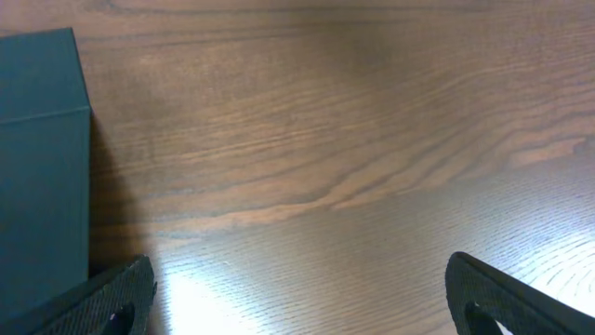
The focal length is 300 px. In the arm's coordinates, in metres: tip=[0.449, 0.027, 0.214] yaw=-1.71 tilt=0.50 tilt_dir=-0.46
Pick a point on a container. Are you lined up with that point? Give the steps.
Container: pixel (42, 158)
Going straight down, the gripper lands at: (259, 209)
Error right in the picture ≈ -0.190 m
Error up in the picture ≈ 0.047 m
Picture right, in the arm's axes = (cos(yaw), sin(yaw)) = (cos(-1.71), sin(-1.71)) = (-0.139, -0.990)
Picture up, in the arm's axes = (-sin(yaw), cos(yaw)) = (0.990, -0.139)
Move = error right · picture right + error up · picture up = -0.190 · (-0.139, -0.990) + 0.047 · (0.990, -0.139) = (0.073, 0.182) m
Goal = tip + move = (0.449, 0.027) + (0.073, 0.182) = (0.522, 0.209) m
Distance to move = √(0.073² + 0.182²) = 0.196 m
Lined up (within 0.02 m)? 0.196 ≥ 0.02, so no
